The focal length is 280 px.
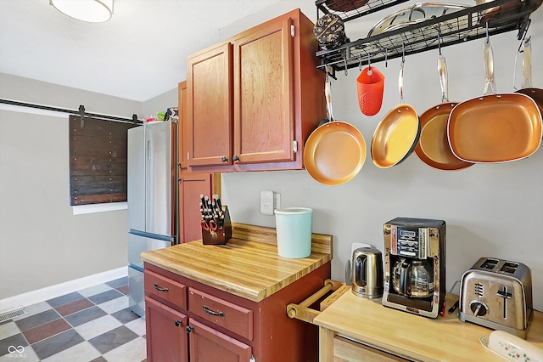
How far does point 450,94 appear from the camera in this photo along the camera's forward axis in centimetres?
120

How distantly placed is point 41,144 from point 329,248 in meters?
3.27

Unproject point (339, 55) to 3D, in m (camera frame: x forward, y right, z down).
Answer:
(1.33, 0.33, -0.60)

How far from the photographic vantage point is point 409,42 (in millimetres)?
1203

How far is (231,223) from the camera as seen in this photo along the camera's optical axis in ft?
6.26

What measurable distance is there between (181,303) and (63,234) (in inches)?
105

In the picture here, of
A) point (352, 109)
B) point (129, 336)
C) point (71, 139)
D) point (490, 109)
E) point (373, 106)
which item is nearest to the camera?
point (490, 109)

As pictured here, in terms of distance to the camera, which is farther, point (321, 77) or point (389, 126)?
point (321, 77)

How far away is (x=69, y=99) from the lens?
321 cm

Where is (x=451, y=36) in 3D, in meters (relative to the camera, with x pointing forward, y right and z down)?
(1.13, 0.73, -0.59)

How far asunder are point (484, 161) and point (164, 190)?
2.35 m

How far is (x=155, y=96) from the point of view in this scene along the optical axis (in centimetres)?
366

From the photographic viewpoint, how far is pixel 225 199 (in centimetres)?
206

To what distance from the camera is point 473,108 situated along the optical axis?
1.07 m

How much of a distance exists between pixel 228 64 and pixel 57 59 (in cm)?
191

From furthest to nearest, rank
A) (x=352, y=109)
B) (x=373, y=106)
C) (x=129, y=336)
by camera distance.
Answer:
(x=129, y=336)
(x=352, y=109)
(x=373, y=106)

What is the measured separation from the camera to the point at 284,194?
1729mm

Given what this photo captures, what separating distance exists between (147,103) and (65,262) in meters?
2.20

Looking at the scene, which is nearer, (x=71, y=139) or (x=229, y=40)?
(x=229, y=40)

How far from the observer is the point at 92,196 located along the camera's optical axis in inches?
133

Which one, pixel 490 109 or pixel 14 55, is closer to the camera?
pixel 490 109

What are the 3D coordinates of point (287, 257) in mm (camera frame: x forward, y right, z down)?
(1473, 83, 402)

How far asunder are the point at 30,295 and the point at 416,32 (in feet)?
13.2
